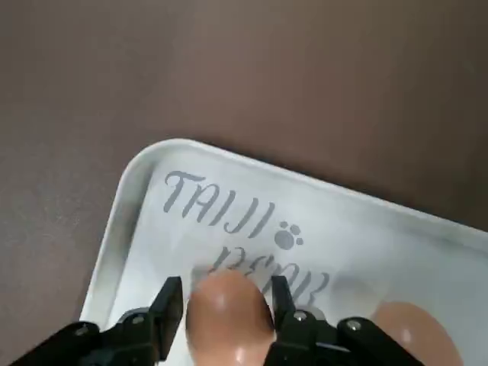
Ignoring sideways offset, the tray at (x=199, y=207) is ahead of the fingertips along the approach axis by 1.6 cm.
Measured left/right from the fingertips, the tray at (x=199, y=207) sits 1.7 cm to the left.
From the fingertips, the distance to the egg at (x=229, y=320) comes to 2.9 cm.
